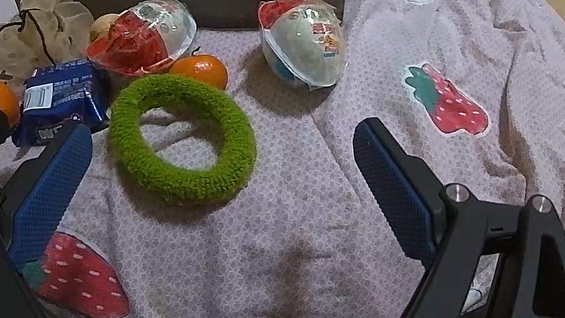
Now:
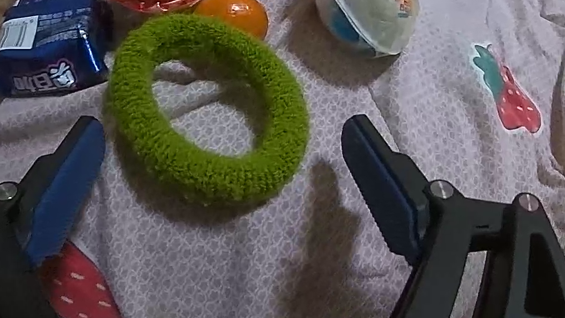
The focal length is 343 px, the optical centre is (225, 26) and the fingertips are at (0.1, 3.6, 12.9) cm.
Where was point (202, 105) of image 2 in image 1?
[179, 139]
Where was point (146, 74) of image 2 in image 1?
[133, 118]
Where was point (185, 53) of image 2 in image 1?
[162, 102]
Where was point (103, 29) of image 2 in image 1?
[103, 90]
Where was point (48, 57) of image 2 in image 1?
[63, 113]
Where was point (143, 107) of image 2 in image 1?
[133, 140]
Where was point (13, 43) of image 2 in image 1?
[35, 104]
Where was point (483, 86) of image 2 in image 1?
[413, 100]
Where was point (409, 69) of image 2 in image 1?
[345, 96]
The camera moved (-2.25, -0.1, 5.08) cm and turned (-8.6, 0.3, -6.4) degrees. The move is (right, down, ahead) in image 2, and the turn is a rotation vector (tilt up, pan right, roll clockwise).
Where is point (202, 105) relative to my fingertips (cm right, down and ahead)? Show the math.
Same point in image 1: (179, 139)
Lens distortion: too large to triangulate
Estimated depth ≈ 14.2 cm
Right of the camera = (x - centre x) * depth / focal length = (202 - 225) * 14.2 / 343 = -1.0 cm
Down from the camera = (y - centre y) * depth / focal length = (105 - 26) * 14.2 / 343 = 3.3 cm
From the fingertips = (right, down, depth) - fingertips = (-1.0, 3.3, 14.2) - (0.1, 3.6, 12.9) = (-1.1, -0.3, 1.3) cm
Between the fingers? maybe
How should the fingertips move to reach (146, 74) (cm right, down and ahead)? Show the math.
Same point in image 1: (133, 118)
Lens distortion: too large to triangulate
Estimated depth ≈ 11.9 cm
Right of the camera = (x - centre x) * depth / focal length = (146 - 225) * 11.9 / 343 = -2.7 cm
Down from the camera = (y - centre y) * depth / focal length = (74 - 26) * 11.9 / 343 = 1.7 cm
From the fingertips = (right, down, depth) - fingertips = (-2.7, 1.7, 11.9) - (0.1, 3.6, 12.9) = (-2.8, -1.9, -1.0) cm
Between the fingers? no
